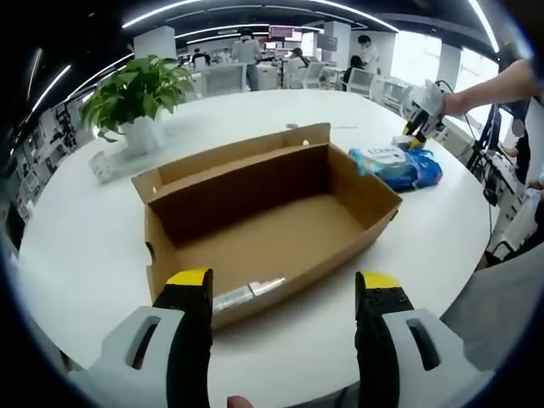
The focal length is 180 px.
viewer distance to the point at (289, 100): 760 mm.
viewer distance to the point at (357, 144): 469 mm.
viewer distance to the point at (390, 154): 314 mm.
